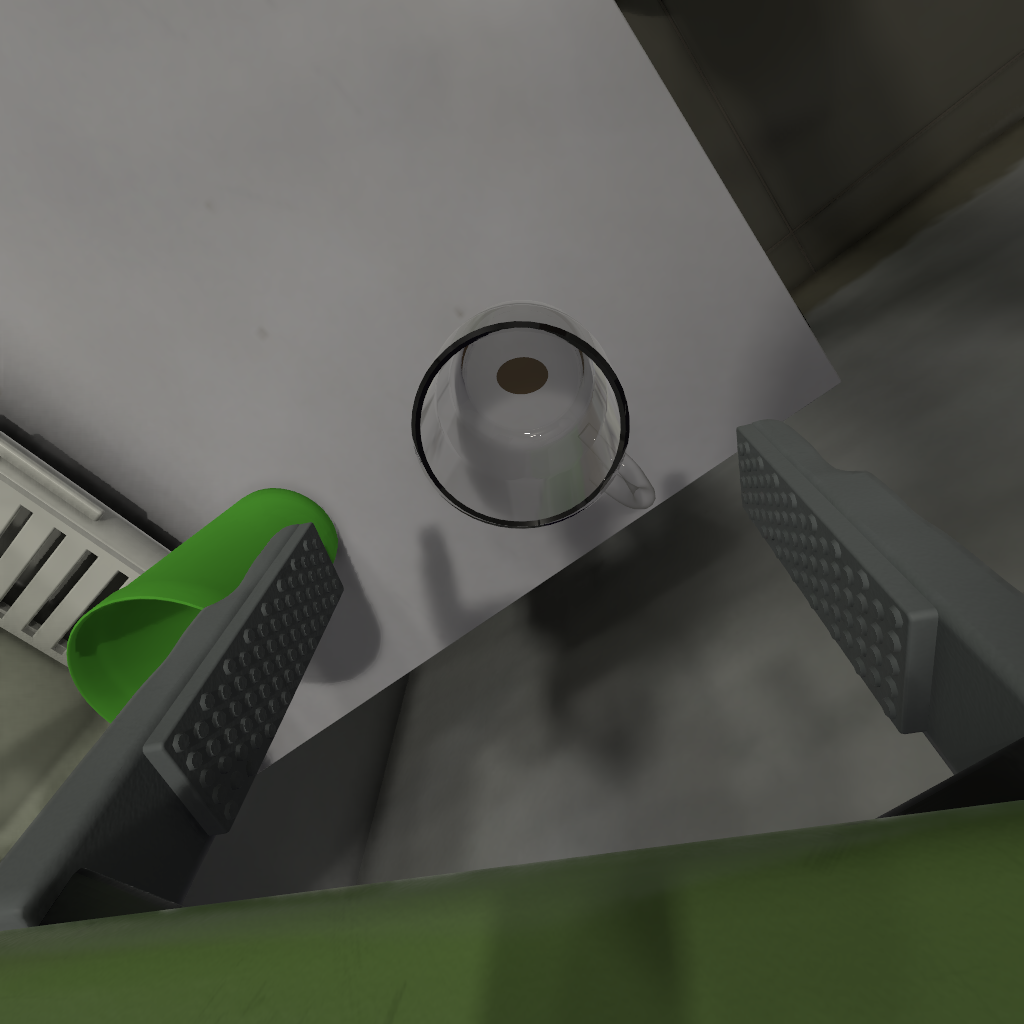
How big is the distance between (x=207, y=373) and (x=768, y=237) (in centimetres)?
91.1

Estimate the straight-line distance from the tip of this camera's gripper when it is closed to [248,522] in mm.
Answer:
157

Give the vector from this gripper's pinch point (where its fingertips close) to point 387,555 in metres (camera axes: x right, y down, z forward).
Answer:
(-0.069, 0.022, 0.162)

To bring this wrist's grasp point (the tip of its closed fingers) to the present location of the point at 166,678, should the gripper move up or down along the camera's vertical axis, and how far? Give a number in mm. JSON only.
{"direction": "down", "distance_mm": 28}

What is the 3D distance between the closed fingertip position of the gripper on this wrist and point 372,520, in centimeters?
17.0

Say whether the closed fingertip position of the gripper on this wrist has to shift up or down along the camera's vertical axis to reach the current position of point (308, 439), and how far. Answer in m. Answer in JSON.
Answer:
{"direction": "up", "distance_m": 0.035}

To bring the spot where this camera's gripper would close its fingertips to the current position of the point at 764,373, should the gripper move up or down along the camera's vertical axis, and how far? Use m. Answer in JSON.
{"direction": "up", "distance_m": 0.062}

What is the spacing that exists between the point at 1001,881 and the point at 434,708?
2.532 feet

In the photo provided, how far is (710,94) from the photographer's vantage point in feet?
2.702

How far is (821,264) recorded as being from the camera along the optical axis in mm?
922

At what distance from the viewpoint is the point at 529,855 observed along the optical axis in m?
0.485

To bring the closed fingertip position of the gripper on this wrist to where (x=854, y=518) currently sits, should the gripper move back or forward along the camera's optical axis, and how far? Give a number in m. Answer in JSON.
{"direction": "back", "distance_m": 0.054}

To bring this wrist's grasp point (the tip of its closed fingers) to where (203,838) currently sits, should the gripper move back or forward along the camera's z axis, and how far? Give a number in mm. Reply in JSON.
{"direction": "back", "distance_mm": 50}

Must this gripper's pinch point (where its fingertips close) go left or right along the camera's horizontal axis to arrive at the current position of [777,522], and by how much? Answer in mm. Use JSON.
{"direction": "right", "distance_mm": 50}

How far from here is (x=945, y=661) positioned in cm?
7.3

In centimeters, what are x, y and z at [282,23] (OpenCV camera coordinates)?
(-8.1, -17.2, 20.6)

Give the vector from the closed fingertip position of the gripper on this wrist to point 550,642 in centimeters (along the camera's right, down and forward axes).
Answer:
(4.2, 15.3, 54.2)

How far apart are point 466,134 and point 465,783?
1.889ft

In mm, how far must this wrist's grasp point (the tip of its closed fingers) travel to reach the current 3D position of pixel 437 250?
146

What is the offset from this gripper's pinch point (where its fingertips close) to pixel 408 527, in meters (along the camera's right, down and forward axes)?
(-0.056, 0.007, 0.154)
